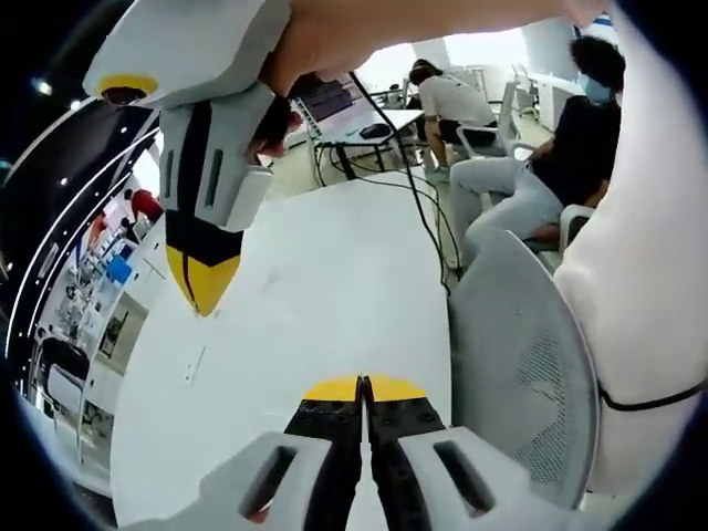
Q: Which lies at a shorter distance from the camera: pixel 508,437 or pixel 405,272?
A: pixel 508,437
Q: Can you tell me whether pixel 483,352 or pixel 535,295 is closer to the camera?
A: pixel 535,295
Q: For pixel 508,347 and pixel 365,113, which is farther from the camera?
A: pixel 365,113
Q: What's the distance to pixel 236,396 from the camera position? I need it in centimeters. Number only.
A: 36.5
